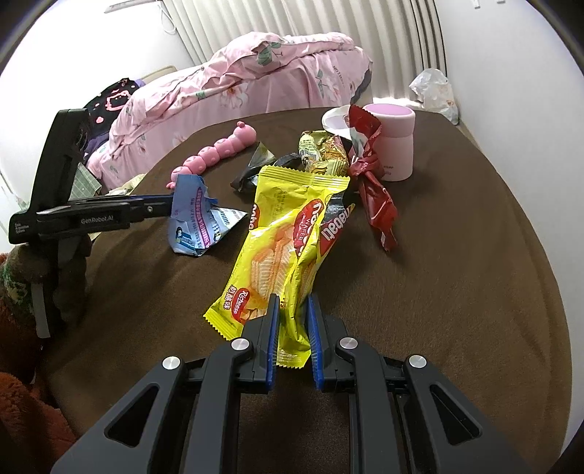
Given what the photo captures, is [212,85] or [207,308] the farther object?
[212,85]

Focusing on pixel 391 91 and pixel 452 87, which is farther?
pixel 391 91

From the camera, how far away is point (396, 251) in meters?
0.142

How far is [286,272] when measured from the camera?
0.122m

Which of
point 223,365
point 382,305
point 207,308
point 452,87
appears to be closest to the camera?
point 223,365

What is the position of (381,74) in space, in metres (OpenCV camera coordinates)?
(0.816, -1.570, 1.520)

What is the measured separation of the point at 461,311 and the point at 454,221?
0.080 meters

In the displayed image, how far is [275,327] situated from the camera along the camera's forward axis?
88 millimetres

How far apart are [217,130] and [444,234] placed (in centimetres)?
44.8

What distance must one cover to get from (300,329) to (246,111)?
57.8 centimetres

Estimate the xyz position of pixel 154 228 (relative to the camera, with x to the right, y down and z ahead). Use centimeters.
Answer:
(-15.2, -1.8, 21.7)

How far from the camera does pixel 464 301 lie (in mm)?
106

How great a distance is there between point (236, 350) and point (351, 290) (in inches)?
3.19

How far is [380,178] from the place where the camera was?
183 mm

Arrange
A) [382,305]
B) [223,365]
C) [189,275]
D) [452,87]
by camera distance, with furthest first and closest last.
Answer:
[452,87] > [189,275] > [382,305] > [223,365]

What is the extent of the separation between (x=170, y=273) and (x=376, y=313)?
6.23 inches

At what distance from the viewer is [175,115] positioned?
0.588 meters

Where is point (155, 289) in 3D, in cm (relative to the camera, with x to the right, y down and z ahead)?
(-11.3, 3.7, 15.9)

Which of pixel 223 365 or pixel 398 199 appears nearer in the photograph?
pixel 223 365

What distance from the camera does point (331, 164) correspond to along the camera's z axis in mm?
168

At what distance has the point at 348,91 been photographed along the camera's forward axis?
2.252 feet

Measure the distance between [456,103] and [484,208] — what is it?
1.721m

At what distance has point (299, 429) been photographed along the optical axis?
8.4cm
